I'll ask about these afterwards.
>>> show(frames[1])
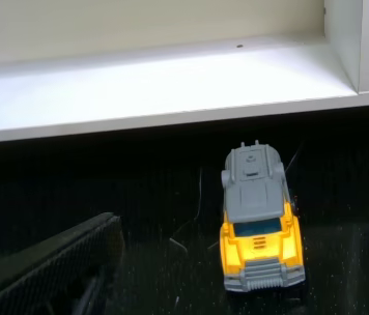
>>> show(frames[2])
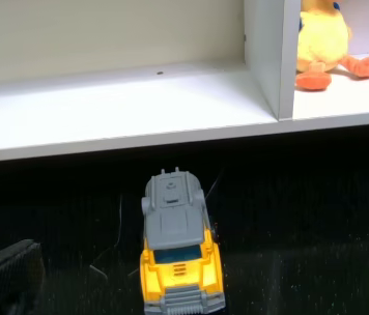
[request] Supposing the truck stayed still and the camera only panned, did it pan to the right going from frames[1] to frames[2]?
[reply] yes
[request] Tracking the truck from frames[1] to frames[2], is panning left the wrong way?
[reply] no
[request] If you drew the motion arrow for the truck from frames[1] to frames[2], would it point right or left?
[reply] left
